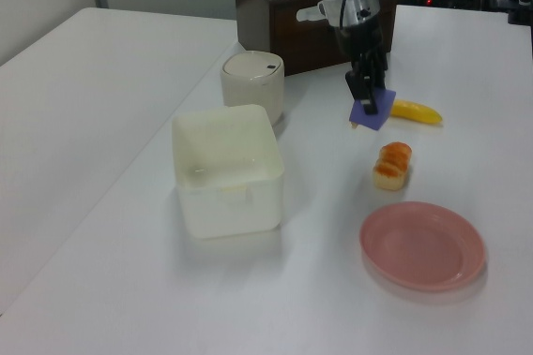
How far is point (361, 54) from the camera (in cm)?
97.2
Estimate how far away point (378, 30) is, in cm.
96.8
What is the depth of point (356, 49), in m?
0.970
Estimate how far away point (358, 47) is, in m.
0.966
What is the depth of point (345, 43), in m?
0.974
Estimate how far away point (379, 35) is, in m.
0.971
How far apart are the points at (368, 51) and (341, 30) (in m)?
0.058
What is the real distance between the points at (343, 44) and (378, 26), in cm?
6.4
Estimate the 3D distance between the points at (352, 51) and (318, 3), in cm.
12.1
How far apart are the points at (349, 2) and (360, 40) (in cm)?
7.2
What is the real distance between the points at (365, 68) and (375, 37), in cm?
5.6
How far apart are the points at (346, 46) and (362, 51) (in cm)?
2.9
